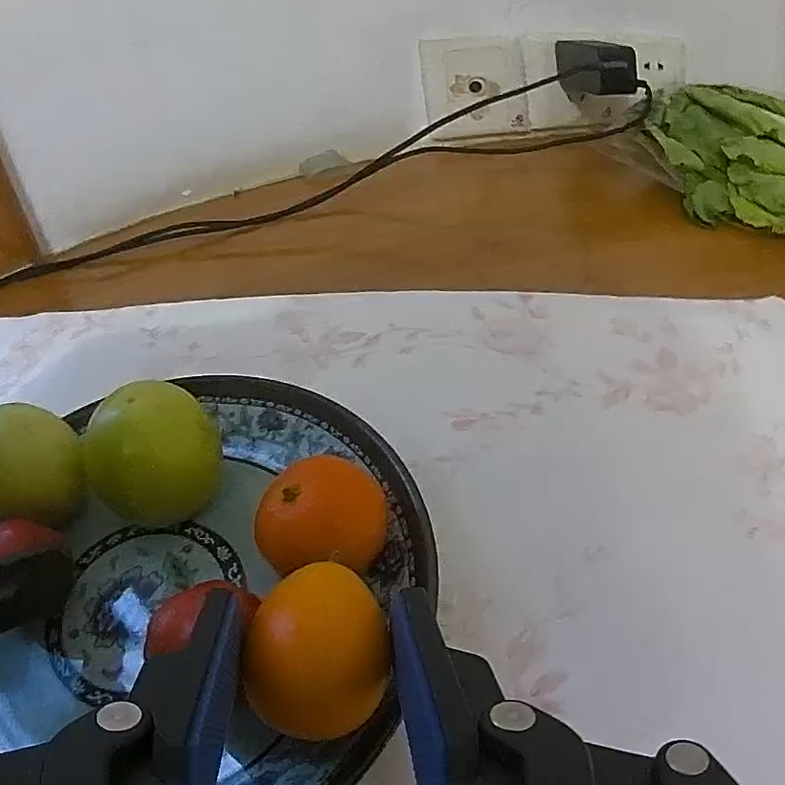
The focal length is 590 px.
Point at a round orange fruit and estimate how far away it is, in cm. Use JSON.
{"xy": [326, 508], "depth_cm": 14.6}
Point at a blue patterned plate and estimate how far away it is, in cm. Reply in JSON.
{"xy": [39, 678], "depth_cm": 15.6}
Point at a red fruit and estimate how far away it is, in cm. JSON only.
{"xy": [8, 539], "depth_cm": 15.7}
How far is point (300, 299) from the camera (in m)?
0.29
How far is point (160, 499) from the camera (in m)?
0.17
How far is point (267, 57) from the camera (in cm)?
36.9
